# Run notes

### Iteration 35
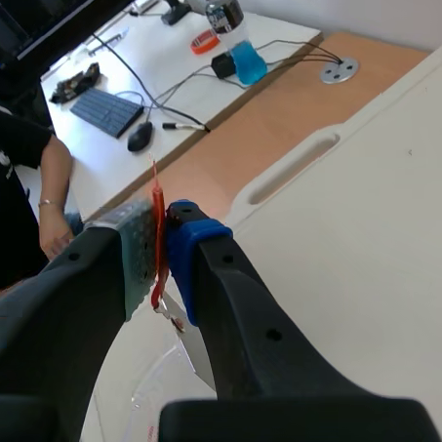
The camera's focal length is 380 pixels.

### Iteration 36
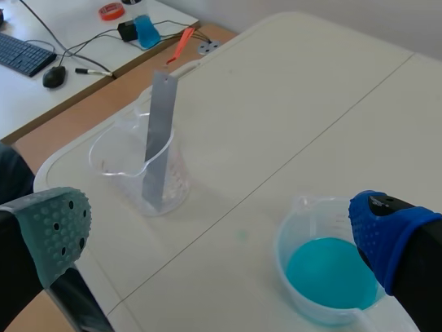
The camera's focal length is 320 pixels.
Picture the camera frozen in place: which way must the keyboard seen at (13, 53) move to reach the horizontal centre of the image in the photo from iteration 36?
right

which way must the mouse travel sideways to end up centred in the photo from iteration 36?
right

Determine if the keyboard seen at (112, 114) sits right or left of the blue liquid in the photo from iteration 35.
left

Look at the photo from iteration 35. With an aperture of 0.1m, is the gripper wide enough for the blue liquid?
yes

